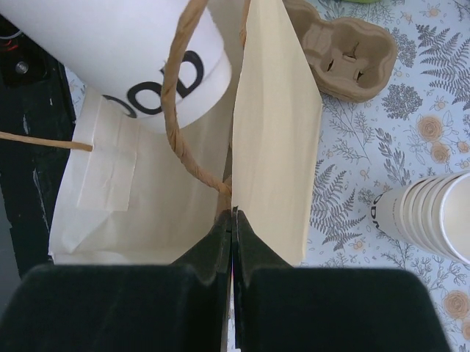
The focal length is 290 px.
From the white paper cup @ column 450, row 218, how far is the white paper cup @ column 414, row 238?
roughly 2.4 inches
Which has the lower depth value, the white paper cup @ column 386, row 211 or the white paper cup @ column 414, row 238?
the white paper cup @ column 414, row 238
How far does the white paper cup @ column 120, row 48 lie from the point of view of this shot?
roughly 4.4 inches
